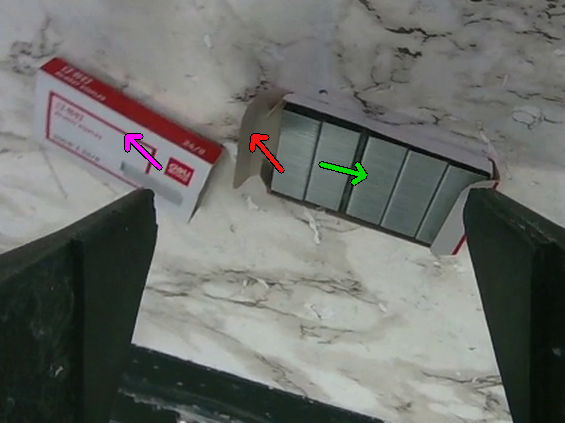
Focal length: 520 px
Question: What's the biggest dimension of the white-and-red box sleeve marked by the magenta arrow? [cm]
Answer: 6.9 cm

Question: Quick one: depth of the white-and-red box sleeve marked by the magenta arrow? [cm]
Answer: 18.4 cm

